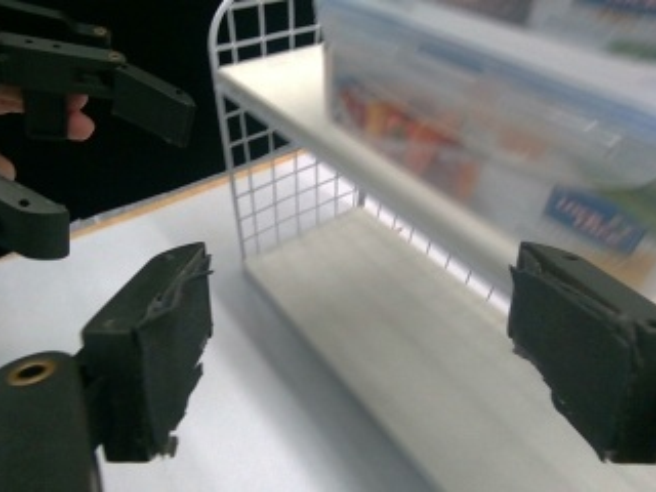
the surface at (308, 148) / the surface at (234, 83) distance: 87 mm
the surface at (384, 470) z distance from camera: 310 mm
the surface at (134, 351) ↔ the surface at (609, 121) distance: 140 mm
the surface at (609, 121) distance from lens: 132 mm
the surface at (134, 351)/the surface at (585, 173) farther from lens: The surface at (585, 173)
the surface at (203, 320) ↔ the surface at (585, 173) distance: 126 mm
